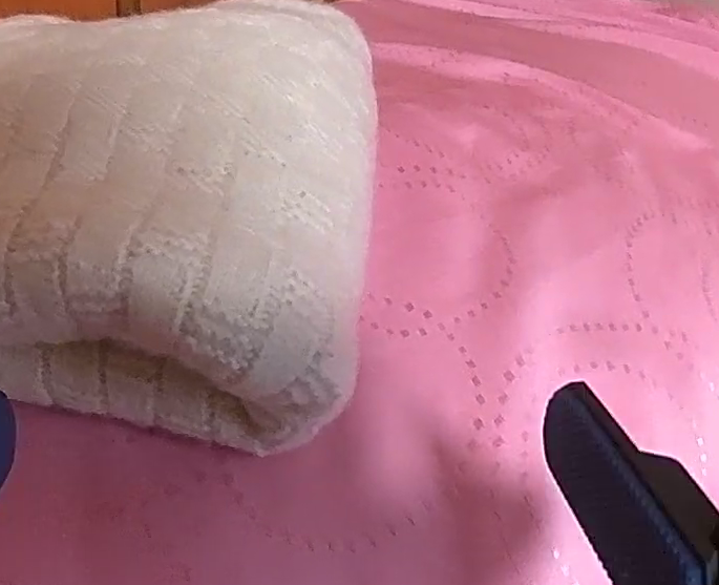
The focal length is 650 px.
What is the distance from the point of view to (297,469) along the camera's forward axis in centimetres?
19.4

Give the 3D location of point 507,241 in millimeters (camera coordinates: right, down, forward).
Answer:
(68, -22, 293)

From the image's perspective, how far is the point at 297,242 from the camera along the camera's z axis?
0.569 feet

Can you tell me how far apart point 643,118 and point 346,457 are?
34.7 centimetres

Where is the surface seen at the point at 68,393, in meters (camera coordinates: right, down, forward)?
(-0.084, 0.031, 0.176)

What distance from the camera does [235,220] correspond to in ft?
0.551

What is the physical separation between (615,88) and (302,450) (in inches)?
15.76

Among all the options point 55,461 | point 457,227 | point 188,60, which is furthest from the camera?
point 457,227

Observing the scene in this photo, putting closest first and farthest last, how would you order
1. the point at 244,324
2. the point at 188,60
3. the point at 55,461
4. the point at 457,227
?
1. the point at 244,324
2. the point at 55,461
3. the point at 188,60
4. the point at 457,227

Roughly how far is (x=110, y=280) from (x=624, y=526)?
11.8 centimetres

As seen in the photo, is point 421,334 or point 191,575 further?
point 421,334

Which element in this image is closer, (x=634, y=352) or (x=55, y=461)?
(x=55, y=461)

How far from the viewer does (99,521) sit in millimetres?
169

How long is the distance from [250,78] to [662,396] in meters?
0.198

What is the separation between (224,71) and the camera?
21.4 cm

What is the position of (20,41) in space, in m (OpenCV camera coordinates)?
(-0.147, -0.107, 0.240)

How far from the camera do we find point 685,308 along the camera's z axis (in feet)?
0.896

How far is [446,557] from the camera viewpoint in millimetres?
183

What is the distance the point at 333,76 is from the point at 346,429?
0.131 metres

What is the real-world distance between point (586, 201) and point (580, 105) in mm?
138

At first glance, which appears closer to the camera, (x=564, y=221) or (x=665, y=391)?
(x=665, y=391)

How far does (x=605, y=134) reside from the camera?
1.302ft

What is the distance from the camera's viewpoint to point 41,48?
0.226 m
